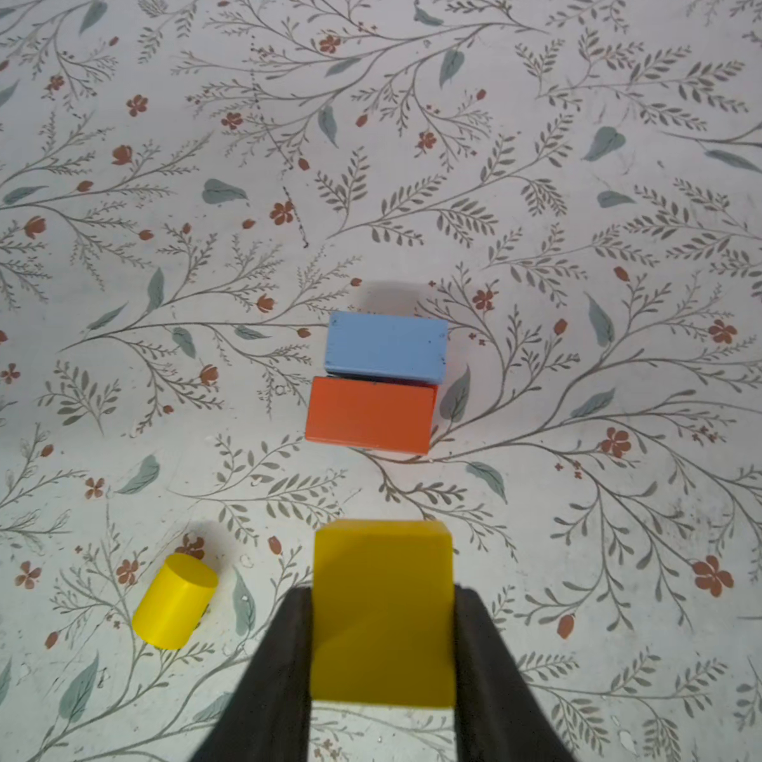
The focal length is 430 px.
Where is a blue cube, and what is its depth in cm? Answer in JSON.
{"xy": [376, 345], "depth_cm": 21.1}
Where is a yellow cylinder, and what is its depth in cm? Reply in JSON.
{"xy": [173, 604], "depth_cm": 20.5}
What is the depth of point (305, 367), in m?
0.258
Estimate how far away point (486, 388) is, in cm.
24.9
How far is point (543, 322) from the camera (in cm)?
25.6
